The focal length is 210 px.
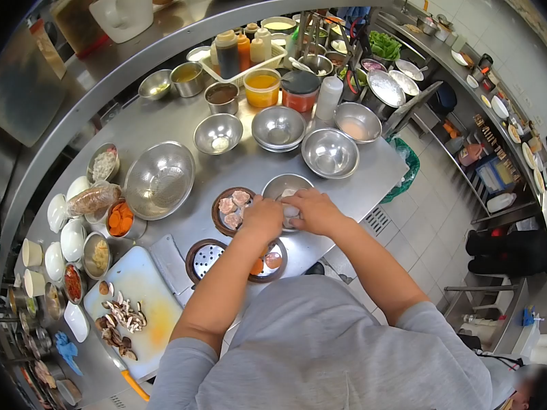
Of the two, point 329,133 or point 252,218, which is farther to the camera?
point 329,133

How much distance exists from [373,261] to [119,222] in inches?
26.80

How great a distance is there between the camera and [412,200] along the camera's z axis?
4.975 feet

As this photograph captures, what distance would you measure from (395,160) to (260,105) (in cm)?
55.1

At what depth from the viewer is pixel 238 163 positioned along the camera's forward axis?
694 millimetres

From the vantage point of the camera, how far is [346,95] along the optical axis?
28.88 inches

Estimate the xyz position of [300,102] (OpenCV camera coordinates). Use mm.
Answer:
(94, -369, 687)

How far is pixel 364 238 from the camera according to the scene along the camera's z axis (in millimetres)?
378

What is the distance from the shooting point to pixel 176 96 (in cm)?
74.8

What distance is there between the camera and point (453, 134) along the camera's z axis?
1.478 meters

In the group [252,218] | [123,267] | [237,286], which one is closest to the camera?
[237,286]

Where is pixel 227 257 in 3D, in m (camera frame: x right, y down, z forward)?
(-0.081, 0.092, 0.358)

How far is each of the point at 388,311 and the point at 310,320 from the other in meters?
0.165

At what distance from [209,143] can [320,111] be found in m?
0.404

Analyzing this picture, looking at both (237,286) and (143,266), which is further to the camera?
(143,266)

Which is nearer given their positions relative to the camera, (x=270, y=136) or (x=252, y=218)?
(x=252, y=218)

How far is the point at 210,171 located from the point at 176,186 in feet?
0.407

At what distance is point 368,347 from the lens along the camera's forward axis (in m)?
0.203

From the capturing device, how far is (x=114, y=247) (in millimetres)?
577

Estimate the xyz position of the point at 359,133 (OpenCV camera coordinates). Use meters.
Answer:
(0.301, -0.256, 0.671)

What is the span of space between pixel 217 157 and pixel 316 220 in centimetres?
42.6

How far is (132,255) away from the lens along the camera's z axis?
1.789 ft

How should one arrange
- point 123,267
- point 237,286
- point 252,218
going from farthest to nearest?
point 123,267 > point 252,218 > point 237,286
